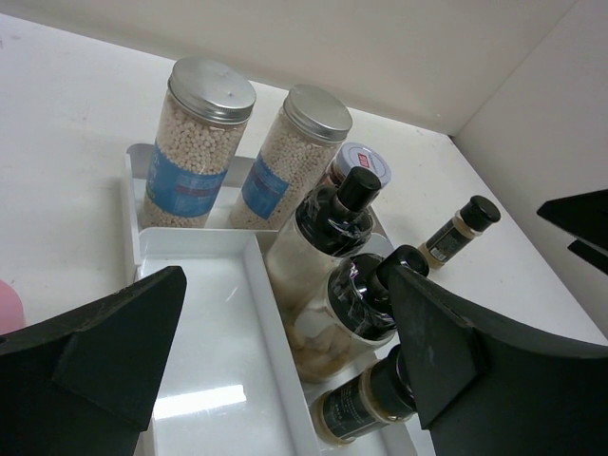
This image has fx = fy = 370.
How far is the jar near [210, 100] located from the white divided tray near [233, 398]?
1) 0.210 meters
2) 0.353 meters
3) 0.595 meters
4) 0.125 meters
1
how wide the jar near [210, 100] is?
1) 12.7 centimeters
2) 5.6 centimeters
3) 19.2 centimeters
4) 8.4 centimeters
2
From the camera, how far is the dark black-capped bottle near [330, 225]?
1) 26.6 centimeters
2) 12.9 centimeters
1
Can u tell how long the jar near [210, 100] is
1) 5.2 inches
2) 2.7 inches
1
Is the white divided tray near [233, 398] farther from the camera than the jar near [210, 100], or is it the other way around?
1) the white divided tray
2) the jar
1
